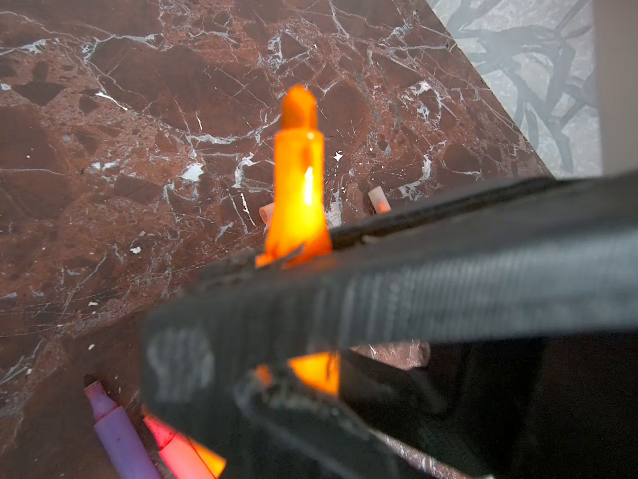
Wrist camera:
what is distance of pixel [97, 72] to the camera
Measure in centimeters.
22.4cm
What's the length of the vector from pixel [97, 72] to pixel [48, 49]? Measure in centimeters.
3.9cm
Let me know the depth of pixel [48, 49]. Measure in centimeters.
21.3cm
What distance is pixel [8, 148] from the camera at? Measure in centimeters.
17.8cm
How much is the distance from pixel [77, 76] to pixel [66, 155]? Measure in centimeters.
7.7cm
